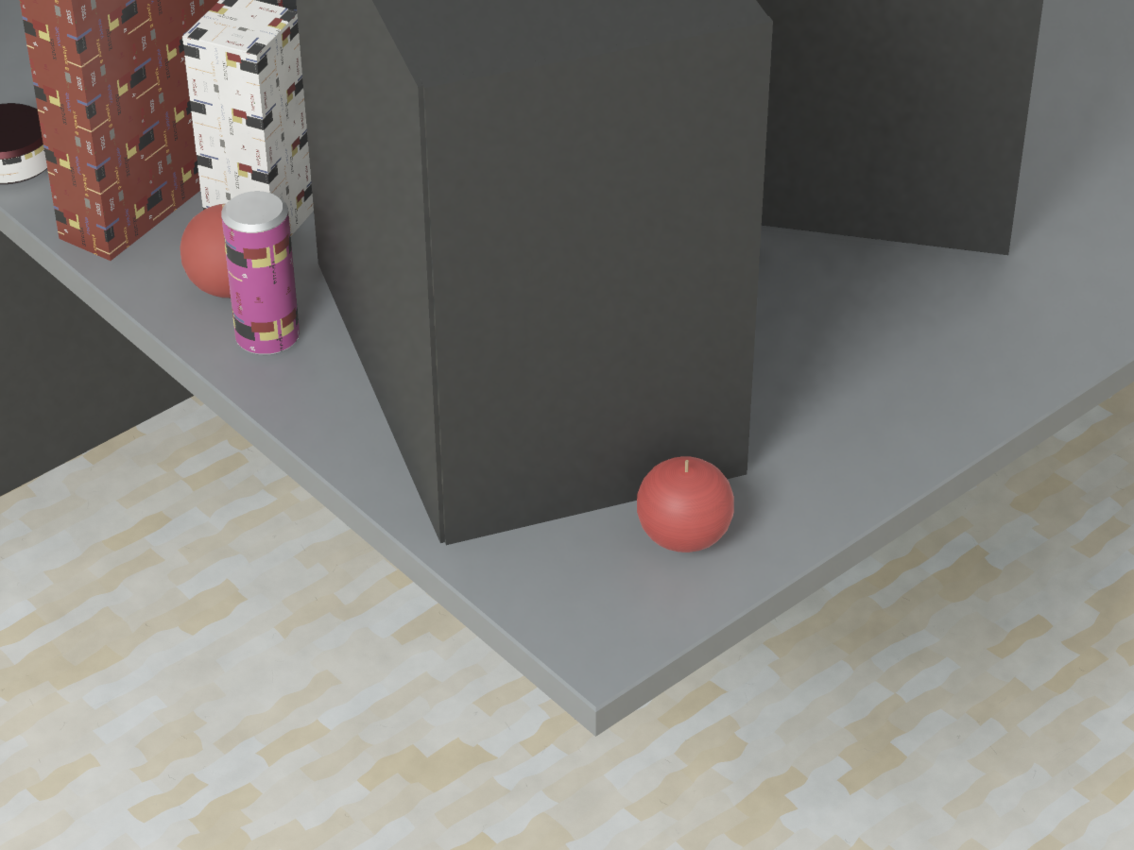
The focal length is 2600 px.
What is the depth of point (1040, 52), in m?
2.473
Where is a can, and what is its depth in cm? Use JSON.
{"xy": [261, 272], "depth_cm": 207.7}
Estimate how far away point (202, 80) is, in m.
2.149
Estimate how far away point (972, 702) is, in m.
2.701
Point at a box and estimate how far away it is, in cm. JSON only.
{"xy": [249, 105], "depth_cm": 214.4}
